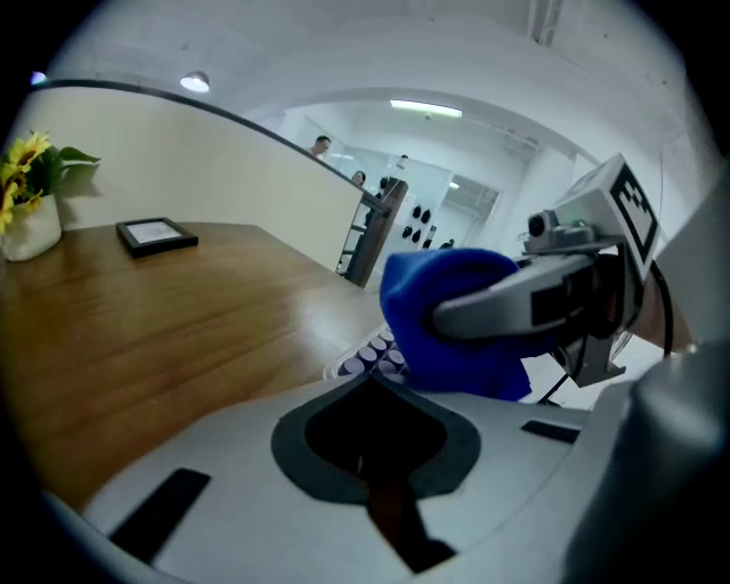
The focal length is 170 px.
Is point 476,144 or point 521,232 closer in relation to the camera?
point 521,232

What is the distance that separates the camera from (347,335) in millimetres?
193

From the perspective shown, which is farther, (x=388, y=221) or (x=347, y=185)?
(x=388, y=221)

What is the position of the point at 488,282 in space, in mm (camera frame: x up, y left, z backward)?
(5, -74, -92)

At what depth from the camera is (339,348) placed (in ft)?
0.56

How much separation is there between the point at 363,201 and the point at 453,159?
2.80 meters

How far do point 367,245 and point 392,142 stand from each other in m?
2.96

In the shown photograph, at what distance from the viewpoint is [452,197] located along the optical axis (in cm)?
345.6

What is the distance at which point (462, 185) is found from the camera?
2.79 metres

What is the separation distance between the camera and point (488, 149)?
83.35 inches

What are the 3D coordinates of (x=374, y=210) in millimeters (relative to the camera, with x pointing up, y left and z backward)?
(587, -53, -1187)

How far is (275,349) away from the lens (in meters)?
0.14

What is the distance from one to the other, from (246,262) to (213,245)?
0.292ft

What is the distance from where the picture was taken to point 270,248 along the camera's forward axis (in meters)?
0.34

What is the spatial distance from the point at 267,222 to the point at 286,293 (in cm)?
40.0

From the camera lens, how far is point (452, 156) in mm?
2437

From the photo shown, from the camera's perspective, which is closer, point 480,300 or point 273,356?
point 480,300
